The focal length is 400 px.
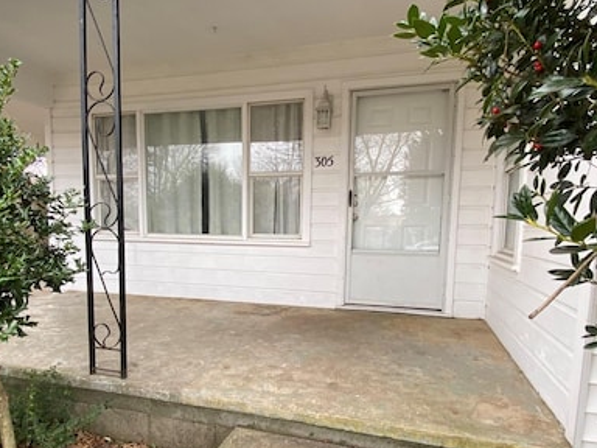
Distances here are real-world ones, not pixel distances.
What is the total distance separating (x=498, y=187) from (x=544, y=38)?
2489 millimetres

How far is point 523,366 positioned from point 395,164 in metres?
2.01

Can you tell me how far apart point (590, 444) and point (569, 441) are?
0.06 meters

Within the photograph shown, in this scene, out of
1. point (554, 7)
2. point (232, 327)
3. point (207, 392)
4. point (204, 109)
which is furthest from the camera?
point (204, 109)

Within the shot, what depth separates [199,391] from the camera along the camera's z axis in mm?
1932

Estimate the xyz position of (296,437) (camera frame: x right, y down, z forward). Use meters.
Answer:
(-0.01, 0.98, 1.74)

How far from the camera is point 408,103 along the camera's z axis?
12.2ft

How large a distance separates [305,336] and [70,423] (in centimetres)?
158

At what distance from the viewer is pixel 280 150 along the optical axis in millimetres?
4012

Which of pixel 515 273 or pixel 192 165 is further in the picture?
pixel 192 165

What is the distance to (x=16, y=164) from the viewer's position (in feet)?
5.40

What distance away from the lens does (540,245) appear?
2168 mm

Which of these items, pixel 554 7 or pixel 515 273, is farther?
pixel 515 273

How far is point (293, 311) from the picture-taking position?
3.66 metres

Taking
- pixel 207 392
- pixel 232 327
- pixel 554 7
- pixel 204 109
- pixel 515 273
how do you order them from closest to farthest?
1. pixel 554 7
2. pixel 207 392
3. pixel 515 273
4. pixel 232 327
5. pixel 204 109

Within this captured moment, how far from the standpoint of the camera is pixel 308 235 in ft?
12.6

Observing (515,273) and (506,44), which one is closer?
(506,44)

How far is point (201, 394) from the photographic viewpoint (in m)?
1.91

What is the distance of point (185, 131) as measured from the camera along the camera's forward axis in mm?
4304

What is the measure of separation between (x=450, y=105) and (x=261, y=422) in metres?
2.98

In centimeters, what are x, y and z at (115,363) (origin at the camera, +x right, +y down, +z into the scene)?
(-110, 84, 230)

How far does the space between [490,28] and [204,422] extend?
192 centimetres

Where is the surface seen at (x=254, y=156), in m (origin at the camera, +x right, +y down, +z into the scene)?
(-0.45, -0.64, 4.08)
